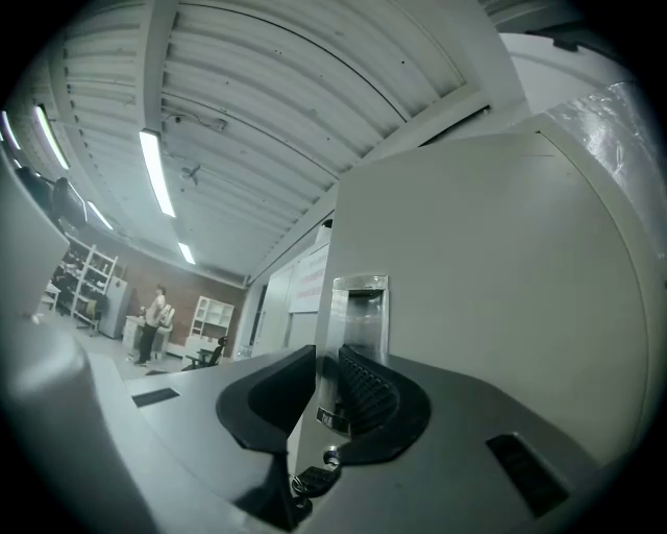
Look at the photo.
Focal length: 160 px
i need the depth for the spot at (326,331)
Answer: 116 millimetres.
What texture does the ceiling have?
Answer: The ceiling has a ribbed, corrugated texture.
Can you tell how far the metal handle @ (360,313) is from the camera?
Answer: 111 millimetres.
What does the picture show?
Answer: A black-fingered gripper is at the handle of a pale cabinet with keys in its lock, in a large room where a person stands in the background.
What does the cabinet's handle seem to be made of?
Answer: It seems to be made of shiny metal.
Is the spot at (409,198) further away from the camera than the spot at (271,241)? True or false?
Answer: False.
